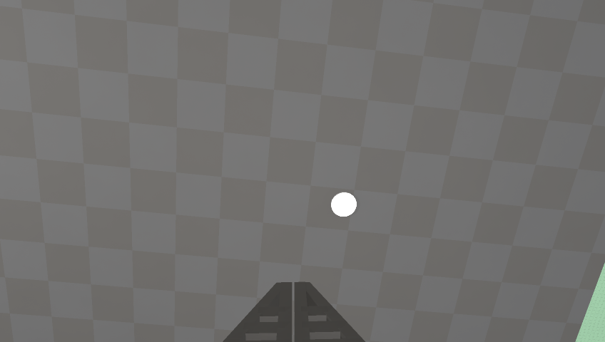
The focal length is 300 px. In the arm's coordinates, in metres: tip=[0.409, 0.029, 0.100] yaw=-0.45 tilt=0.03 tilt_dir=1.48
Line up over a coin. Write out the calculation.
Coin: at (343, 204)
Spot straight below the gripper: (295, 166)
Gap right in the image ≈ 0.045 m
Gap up in the image ≈ -0.035 m
Image right, in the arm's axes = (cos(yaw), sin(yaw)) = (cos(-0.45), sin(-0.45)) = (0.900, -0.435)
Image up, in the arm's axes = (-sin(yaw), cos(yaw)) = (0.435, 0.900)
Move = gap right × image right + gap up × image up = 0.045 × (0.900, -0.435) + (-0.035) × (0.435, 0.900) = (0.025, -0.051) m
New position = tip + move = (0.409, 0.029) + (0.025, -0.051) = (0.434, -0.022) m
Distance to move = √(0.025² + (-0.051)²) = 0.057 m
Lined up to begin with (within 0.02 m)? 0.057 ≥ 0.02, so no
